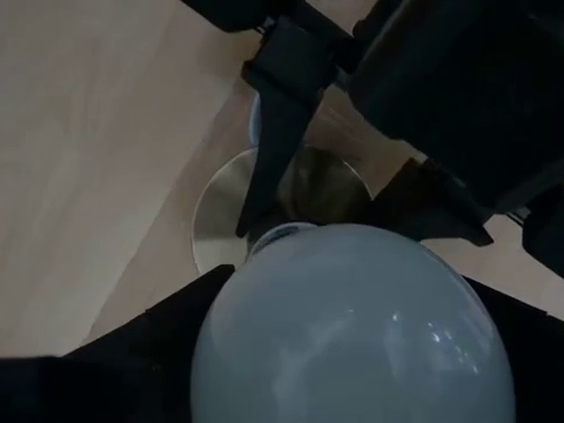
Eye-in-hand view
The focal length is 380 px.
nearer the camera, the spot at (196,390) or the spot at (408,175):
spot at (196,390)
nearer the camera, the spot at (201,259) or the spot at (391,87):
spot at (391,87)
nearer the camera, the spot at (460,22) or the spot at (206,46):
spot at (460,22)
distance from camera to the spot at (508,247) (inches):
8.9
